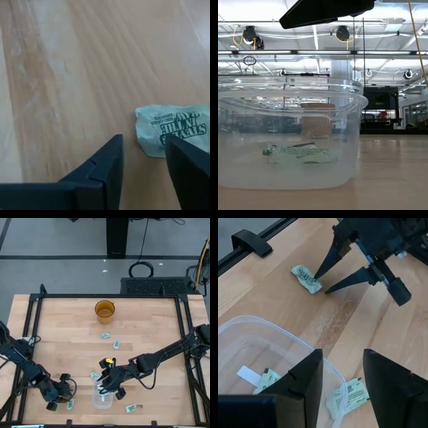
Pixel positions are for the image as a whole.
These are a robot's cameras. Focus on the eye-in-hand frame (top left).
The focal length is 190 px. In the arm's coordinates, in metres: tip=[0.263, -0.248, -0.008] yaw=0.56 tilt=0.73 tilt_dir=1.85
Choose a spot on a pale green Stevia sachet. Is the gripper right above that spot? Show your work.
Pale green Stevia sachet: at (177, 129)
Where the gripper would land: (142, 140)
Error right in the picture ≈ 0.018 m
Error up in the picture ≈ 0.005 m
Picture right, in the arm's axes = (cos(yaw), sin(yaw)) = (cos(0.56), sin(0.56)) = (0.847, 0.531)
Picture up, in the arm's axes = (-sin(yaw), cos(yaw)) = (-0.531, 0.847)
Move = error right × picture right + error up × picture up = 0.018 × (0.847, 0.531) + 0.005 × (-0.531, 0.847) = (0.013, 0.014) m
New position = tip + move = (0.263, -0.248) + (0.013, 0.014) = (0.276, -0.234) m
Distance to move = √(0.013² + 0.014²) = 0.019 m
Lined up (within 0.02 m)? 0.019 < 0.02, so yes
